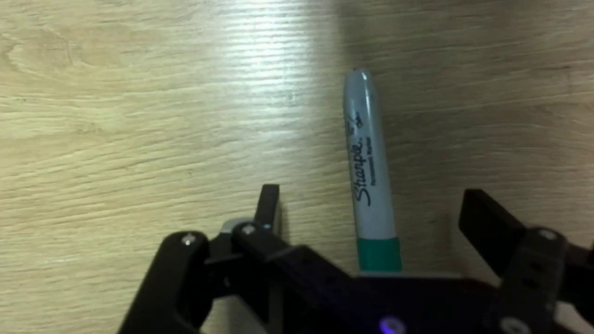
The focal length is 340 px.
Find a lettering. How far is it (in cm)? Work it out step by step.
Pixel: (360, 172)
Opposite edges: (357, 142), (362, 199)
Size in the image = √((362 − 357)² + (199 − 142)²) = 57 px
Physical size ≈ 3.0 cm
Depth = focal length × physical size / size in the image = 340 × 3.0 / 57 = 17.9 cm
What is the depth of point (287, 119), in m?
0.19
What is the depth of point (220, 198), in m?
0.19
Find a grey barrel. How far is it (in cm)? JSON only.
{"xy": [376, 222], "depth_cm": 17.8}
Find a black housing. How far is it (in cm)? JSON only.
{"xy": [427, 299], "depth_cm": 8.8}
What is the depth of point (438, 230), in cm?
19.0
